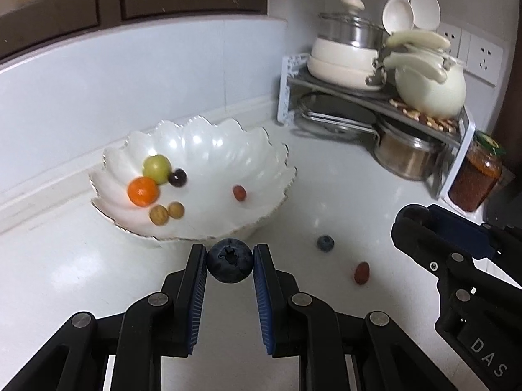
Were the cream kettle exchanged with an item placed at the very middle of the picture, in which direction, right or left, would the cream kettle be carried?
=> Left.
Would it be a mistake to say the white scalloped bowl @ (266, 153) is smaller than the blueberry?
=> Yes.
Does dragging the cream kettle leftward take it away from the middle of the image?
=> No.
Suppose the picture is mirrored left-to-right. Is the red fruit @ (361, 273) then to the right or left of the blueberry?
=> Left.
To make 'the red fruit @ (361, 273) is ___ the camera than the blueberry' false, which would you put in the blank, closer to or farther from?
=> Closer to.
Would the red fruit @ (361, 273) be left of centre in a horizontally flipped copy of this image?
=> Yes.
